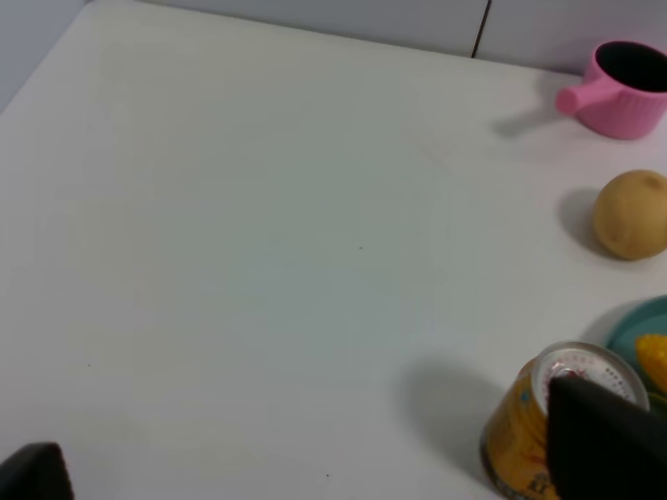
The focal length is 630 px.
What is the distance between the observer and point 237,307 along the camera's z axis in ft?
1.461

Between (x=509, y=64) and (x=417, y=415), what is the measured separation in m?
0.437

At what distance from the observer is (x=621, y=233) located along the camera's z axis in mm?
478

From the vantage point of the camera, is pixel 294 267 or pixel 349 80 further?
pixel 349 80

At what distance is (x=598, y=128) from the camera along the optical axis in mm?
614

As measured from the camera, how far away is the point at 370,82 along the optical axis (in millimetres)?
636

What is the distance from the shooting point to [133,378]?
0.404 metres

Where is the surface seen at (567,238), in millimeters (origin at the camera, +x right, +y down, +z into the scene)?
(188, -13, 524)

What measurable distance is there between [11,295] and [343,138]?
0.299m

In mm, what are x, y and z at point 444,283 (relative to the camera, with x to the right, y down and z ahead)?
(80, 23, 478)

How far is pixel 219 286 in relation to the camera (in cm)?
45.6

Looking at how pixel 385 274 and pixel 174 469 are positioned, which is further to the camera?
pixel 385 274

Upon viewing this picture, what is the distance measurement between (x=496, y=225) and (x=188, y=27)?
38.6cm

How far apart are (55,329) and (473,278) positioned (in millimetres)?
299

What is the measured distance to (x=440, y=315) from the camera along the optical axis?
460 millimetres

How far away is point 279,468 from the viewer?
14.84 inches

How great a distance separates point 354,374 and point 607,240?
8.98 inches

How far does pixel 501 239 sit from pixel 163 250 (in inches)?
10.51

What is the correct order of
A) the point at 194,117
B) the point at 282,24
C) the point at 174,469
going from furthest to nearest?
the point at 282,24, the point at 194,117, the point at 174,469

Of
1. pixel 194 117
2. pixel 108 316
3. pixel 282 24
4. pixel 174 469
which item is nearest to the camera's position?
pixel 174 469

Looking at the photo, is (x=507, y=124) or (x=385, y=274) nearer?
(x=385, y=274)

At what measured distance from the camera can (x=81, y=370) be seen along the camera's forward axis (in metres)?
0.404

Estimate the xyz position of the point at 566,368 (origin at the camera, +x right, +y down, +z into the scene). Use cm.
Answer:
(11.8, 5.9, 33.1)
